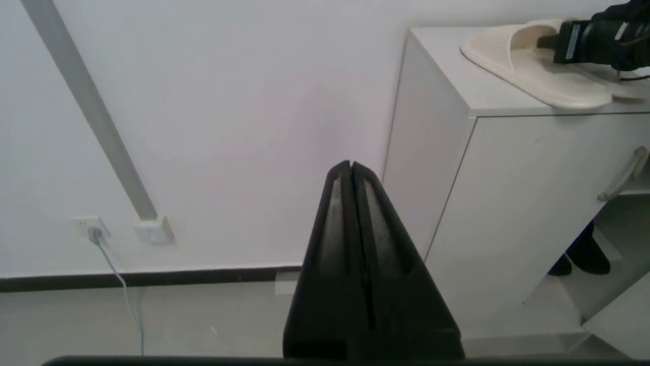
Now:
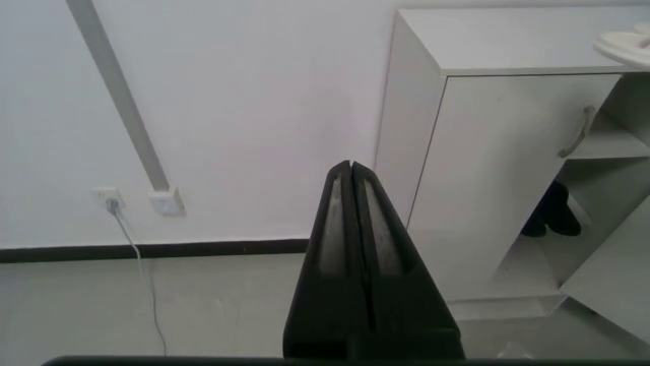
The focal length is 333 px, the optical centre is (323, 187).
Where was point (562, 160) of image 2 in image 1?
[602, 203]
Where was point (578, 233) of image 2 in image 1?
[607, 272]
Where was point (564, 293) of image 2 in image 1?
[587, 330]
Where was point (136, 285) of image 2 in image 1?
[122, 317]
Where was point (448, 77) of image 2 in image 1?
[478, 118]
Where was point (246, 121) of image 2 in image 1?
[239, 147]
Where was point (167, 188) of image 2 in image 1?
[154, 217]
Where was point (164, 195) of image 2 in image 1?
[151, 225]
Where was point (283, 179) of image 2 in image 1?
[281, 207]
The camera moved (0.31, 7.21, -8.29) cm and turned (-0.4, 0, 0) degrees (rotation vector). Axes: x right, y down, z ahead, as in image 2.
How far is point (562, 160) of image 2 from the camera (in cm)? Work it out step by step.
Match in image 1: (602, 203)
Lens distortion: small
Without the rotation = (602, 203) rotated by (0.4, 0, 0) degrees = (602, 201)
Disparity in y = 201 - 160 = 41 px
Pixels from centre = 201 - 187 = 14 px
Depth = (focal length · move down - pixels from centre · move ahead) / disparity = (333 · 7.21 - 14 · (-8.29)) / 41 = (2400.93 - (-116.06)) / 41 = 2516.99 / 41 = 61.4 cm
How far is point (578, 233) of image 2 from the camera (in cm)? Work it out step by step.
Match in image 1: (607, 272)
Lens distortion: small
Without the rotation = (607, 272) rotated by (0.4, 0, 0) degrees = (607, 270)
Disparity in y = 270 - 233 = 37 px
Pixels from centre = 270 - 187 = 83 px
Depth = (focal length · move down - pixels from centre · move ahead) / disparity = (333 · 7.21 - 83 · (-8.29)) / 37 = (2400.93 - (-688.07)) / 37 = 3089 / 37 = 83.5 cm
